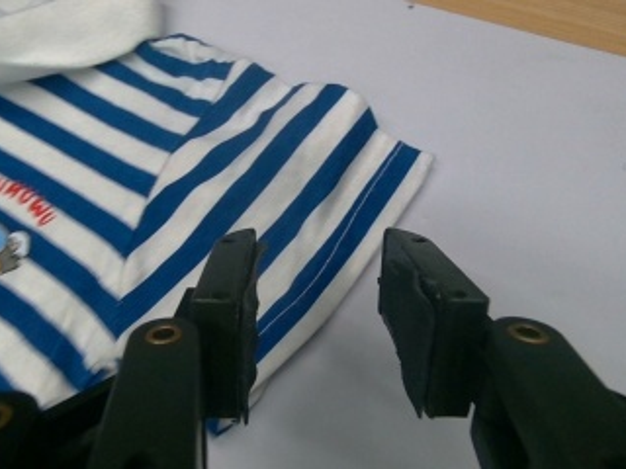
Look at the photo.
**is pixel x=44, y=61 more distant from the lens than pixel x=386, y=389**
Yep

**is pixel x=278, y=260 more distant from the lens than pixel x=462, y=290**
Yep

**is pixel x=284, y=319 more distant from the lens than pixel x=235, y=92**
Nope

**Estimate the distance that separates pixel x=44, y=61 and pixel x=278, y=260. Use cm. Leave out the unit.**
12.2

